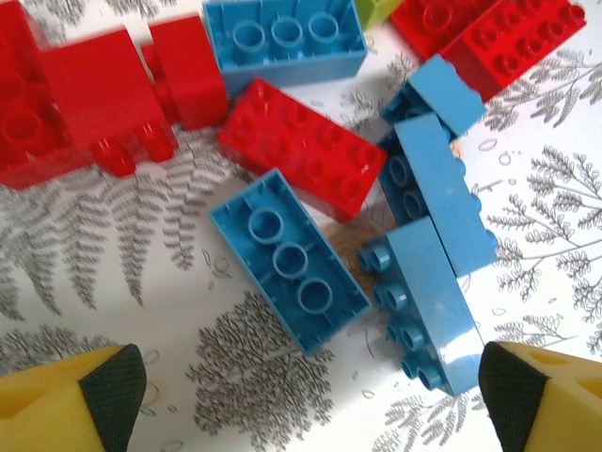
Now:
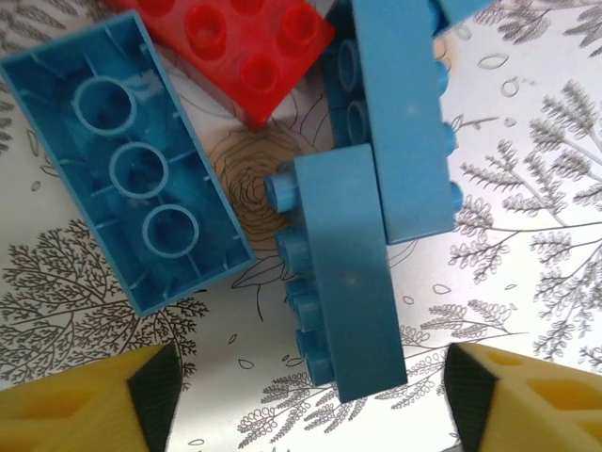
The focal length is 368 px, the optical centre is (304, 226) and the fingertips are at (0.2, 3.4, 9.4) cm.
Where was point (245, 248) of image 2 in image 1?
[364, 298]
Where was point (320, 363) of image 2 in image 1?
[431, 372]
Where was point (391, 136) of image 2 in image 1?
[441, 208]
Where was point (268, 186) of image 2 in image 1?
[365, 256]
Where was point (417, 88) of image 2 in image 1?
[449, 176]
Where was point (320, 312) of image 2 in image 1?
[425, 333]
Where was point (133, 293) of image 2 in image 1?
[299, 341]
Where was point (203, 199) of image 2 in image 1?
[328, 272]
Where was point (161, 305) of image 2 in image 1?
[317, 347]
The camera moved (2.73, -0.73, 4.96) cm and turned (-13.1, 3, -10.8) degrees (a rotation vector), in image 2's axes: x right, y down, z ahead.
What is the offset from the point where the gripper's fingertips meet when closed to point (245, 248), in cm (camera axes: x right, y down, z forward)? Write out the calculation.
In image 1: (364, 298)
Lens distortion: small
With the camera's turn undone = (364, 298) rotated by (13.1, -3, 10.8) degrees = (337, 221)
Parallax in x = 337 − 245 = 92 px
Pixels from centre = 337 − 304 = 33 px
Depth = (focal length × move right − pixels from centre × move ahead) ÷ parallax = (368 × 2.73 − 33 × 4.96) ÷ 92 = (1004.64 − 163.68) ÷ 92 = 840.96 ÷ 92 = 9.1 cm
Right of the camera = (x − centre x) × depth ÷ focal length = (245 − 304) × 9.1 ÷ 368 = -1.5 cm
Down from the camera = (y − centre y) × depth ÷ focal length = (248 − 226) × 9.1 ÷ 368 = 0.5 cm
From the fingertips = (right, down, depth) − fingertips = (-1.5, 0.5, 9.1) − (0.2, 3.4, 9.4) = (-1.7, -2.9, -0.3) cm
Between the fingers? no
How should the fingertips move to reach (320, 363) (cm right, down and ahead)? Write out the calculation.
In image 1: (431, 372)
Lens distortion: small
With the camera's turn undone = (431, 372) rotated by (13.1, -3, 10.8) degrees = (383, 298)
Parallax in y = 298 − 363 = -65 px
Pixels from centre = 298 − 226 = 72 px
Depth = (focal length × move down − pixels from centre × move ahead) ÷ parallax = (368 × (-0.73) − 72 × 4.96) ÷ (-65) = (-268.64 − 357.12) ÷ (-65) = -625.76 ÷ (-65) = 9.6 cm
Right of the camera = (x − centre x) × depth ÷ focal length = (320 − 304) × 9.6 ÷ 368 = 0.4 cm
Down from the camera = (y − centre y) × depth ÷ focal length = (363 − 226) × 9.6 ÷ 368 = 3.6 cm
From the fingertips = (right, down, depth) − fingertips = (0.4, 3.6, 9.6) − (0.2, 3.4, 9.4) = (0.2, 0.2, 0.2) cm
Between the fingers? yes
